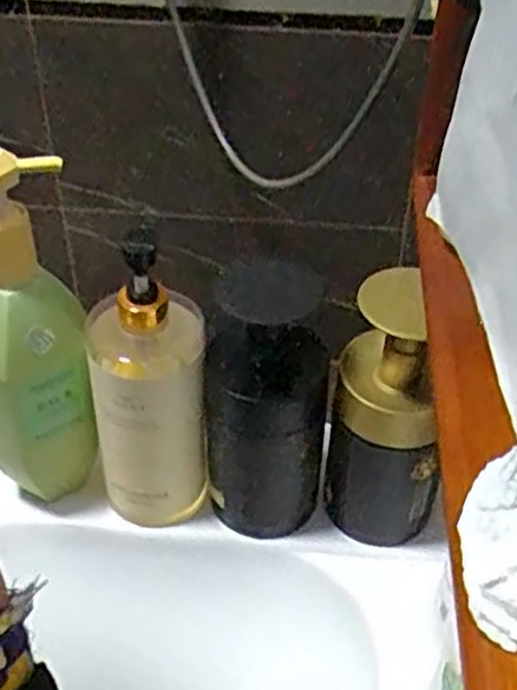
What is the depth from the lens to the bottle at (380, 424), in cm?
54.1
